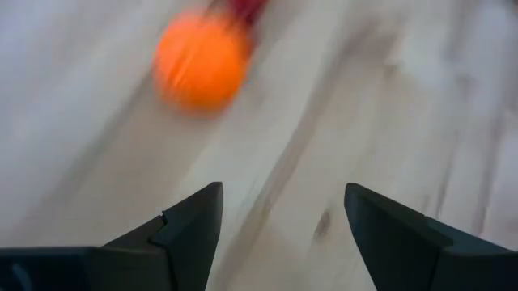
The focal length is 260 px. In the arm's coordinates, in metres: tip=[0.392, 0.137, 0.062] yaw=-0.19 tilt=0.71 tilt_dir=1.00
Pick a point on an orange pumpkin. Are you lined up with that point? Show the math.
Orange pumpkin: at (200, 67)
Spot straight below the gripper: (251, 204)
Gap right in the image ≈ -0.038 m
Gap up in the image ≈ 0.066 m
Image right, in the arm's axes = (cos(yaw), sin(yaw)) = (cos(-0.19), sin(-0.19)) = (0.982, -0.189)
Image up, in the arm's axes = (-sin(yaw), cos(yaw)) = (0.189, 0.982)
Move = gap right × image right + gap up × image up = -0.038 × (0.982, -0.189) + 0.066 × (0.189, 0.982) = (-0.025, 0.072) m
Target = tip + move = (0.392, 0.137) + (-0.025, 0.072) = (0.367, 0.209) m
Distance to move = √((-0.025)² + 0.072²) = 0.076 m
Lined up (within 0.02 m)? 0.076 ≥ 0.02, so no
